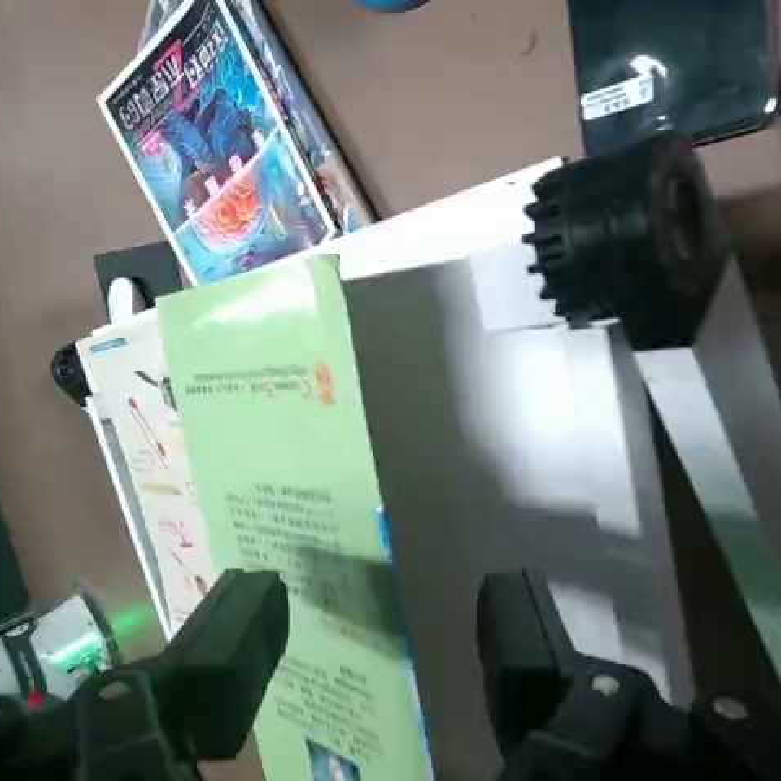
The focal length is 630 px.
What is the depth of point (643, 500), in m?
0.163
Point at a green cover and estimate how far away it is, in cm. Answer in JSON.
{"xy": [257, 342], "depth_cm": 17.0}
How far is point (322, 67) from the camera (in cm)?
38.0
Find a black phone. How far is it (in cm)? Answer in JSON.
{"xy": [687, 65], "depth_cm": 23.4}
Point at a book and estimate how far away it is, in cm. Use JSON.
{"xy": [217, 163], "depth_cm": 44.4}
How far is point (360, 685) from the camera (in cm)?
17.8
